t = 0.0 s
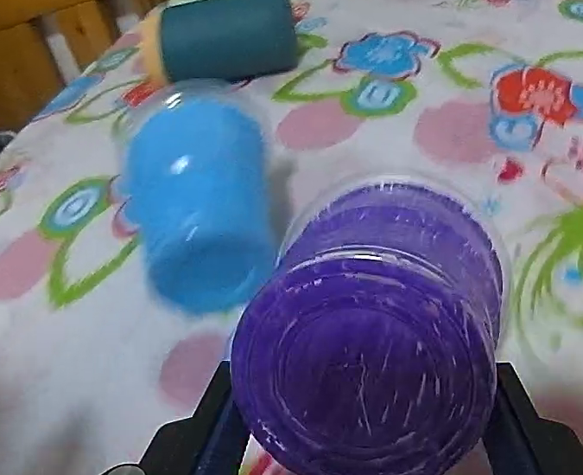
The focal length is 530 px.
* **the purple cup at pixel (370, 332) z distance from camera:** 0.093 m
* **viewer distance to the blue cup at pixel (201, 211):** 0.194 m
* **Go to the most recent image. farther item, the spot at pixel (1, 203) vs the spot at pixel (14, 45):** The spot at pixel (14, 45)
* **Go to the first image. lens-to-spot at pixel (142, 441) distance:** 0.188 m
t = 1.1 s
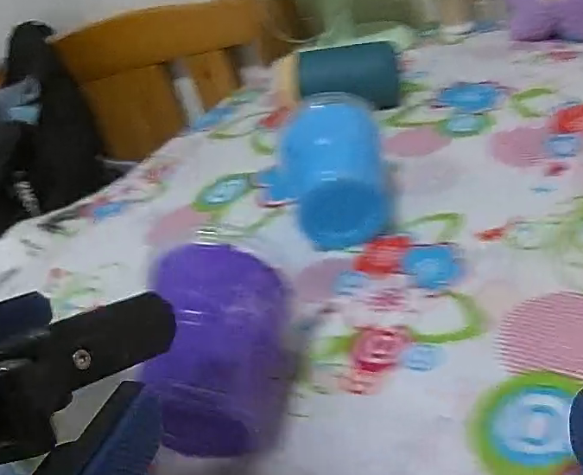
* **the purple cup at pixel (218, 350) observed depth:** 0.189 m
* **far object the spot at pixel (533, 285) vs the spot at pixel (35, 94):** The spot at pixel (35, 94)
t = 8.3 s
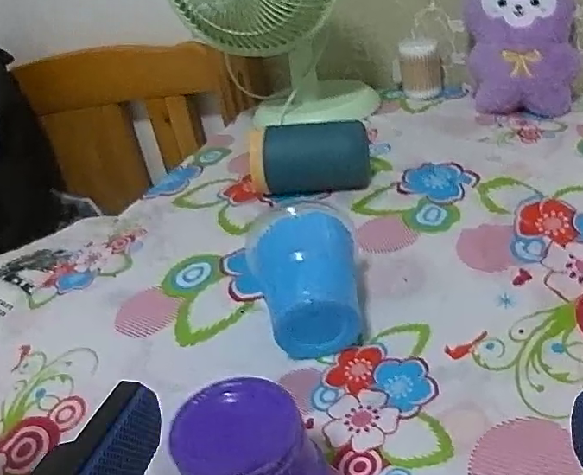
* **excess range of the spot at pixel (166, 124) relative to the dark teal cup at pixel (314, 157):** 0.434 m
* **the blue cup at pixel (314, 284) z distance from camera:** 0.301 m
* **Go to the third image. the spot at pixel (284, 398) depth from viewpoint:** 0.196 m
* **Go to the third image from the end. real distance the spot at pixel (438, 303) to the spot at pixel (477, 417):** 0.024 m
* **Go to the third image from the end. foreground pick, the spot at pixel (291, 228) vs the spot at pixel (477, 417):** The spot at pixel (477, 417)
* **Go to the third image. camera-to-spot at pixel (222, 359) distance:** 0.339 m
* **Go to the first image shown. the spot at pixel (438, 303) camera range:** 0.089 m
